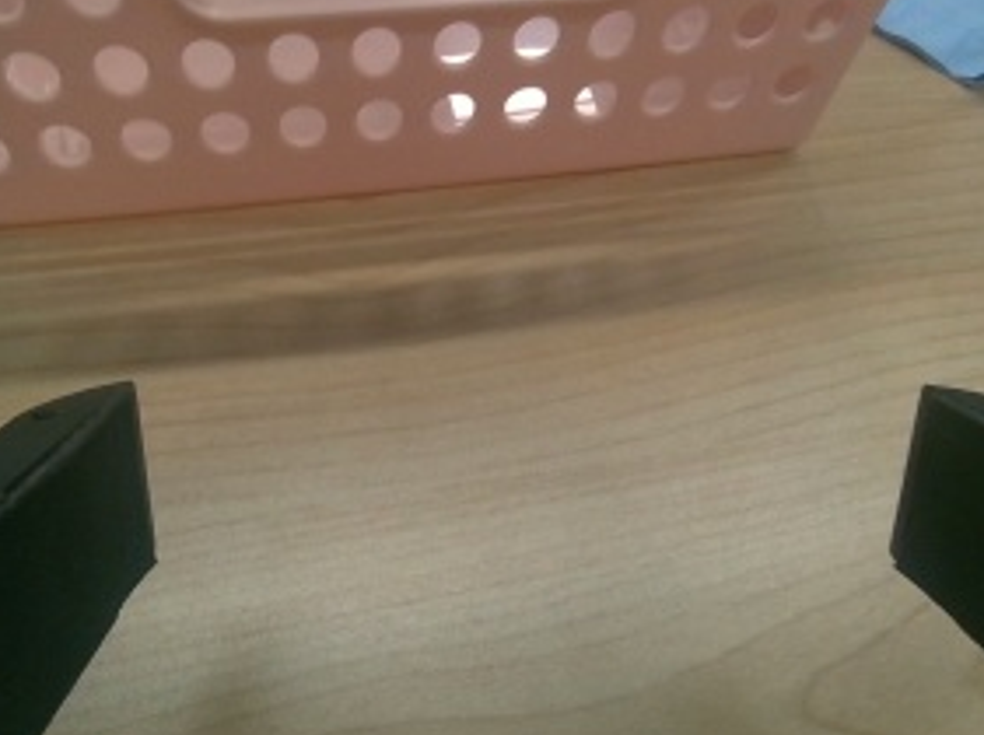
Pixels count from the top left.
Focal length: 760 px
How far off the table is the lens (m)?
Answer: 0.121
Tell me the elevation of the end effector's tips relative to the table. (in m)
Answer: 0.024
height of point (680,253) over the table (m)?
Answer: 0.000
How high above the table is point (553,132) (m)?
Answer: 0.016
